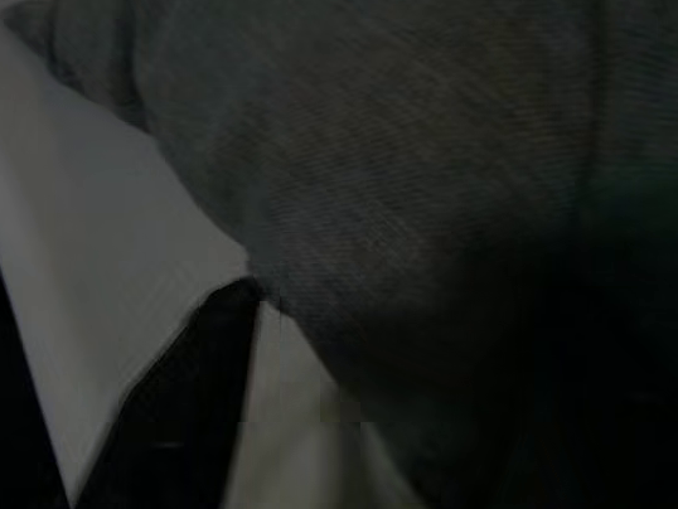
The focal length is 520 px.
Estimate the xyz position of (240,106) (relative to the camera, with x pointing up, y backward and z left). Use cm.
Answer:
(3.0, -10.5, 2.0)

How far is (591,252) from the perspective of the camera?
3.64 inches

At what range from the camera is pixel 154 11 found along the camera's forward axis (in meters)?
0.136

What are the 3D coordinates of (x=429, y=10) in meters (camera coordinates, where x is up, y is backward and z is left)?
(0.040, -0.083, -0.015)

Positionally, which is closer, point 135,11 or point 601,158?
point 601,158

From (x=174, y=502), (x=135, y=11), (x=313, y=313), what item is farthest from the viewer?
(x=135, y=11)

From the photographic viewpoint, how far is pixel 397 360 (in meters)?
0.096

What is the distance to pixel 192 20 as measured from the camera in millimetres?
126

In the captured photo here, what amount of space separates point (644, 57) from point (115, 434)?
0.097 m

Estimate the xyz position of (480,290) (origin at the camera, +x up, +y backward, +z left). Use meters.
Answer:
(-0.006, -0.088, -0.025)

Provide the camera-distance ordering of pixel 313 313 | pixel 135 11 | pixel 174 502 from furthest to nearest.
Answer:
1. pixel 135 11
2. pixel 313 313
3. pixel 174 502

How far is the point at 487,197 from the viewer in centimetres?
8.2

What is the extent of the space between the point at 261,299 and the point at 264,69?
4.5 cm

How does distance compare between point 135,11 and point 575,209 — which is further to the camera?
point 135,11

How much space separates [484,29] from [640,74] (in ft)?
0.085

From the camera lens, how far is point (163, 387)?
0.077m

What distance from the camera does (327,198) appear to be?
0.091m

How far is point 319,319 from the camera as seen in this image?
96 mm

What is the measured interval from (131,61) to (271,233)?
0.089m

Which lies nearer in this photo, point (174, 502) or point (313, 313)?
point (174, 502)

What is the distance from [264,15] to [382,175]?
1.85 inches

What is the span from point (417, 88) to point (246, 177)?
40 mm

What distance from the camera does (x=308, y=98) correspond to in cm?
9.3
